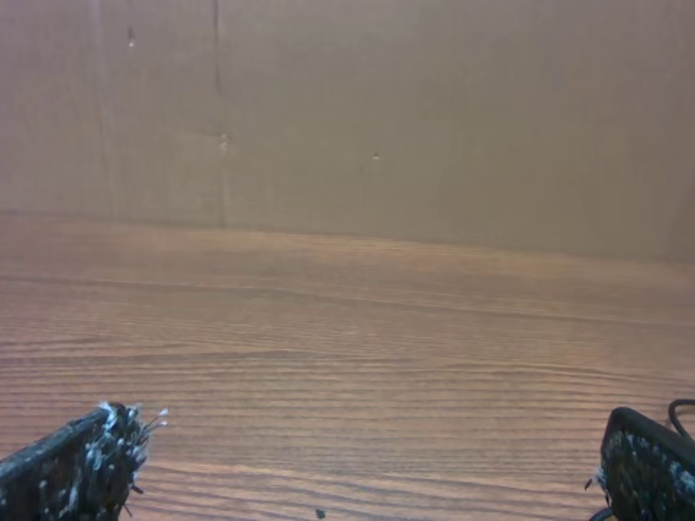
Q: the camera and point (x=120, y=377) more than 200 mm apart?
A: yes
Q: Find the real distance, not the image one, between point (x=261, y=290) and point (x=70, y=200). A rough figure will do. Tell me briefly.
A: A straight line from point (x=261, y=290) to point (x=70, y=200) would be 33 cm long.
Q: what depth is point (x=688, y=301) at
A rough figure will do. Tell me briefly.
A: Measured from the camera, point (x=688, y=301) is 53 cm away.
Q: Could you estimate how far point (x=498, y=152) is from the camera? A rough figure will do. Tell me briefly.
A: Looking through the camera, point (x=498, y=152) is about 58 cm away.
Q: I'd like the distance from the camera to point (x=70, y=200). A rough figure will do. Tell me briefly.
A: The distance between the lens and point (x=70, y=200) is 64 cm.
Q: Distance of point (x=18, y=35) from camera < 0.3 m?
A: no
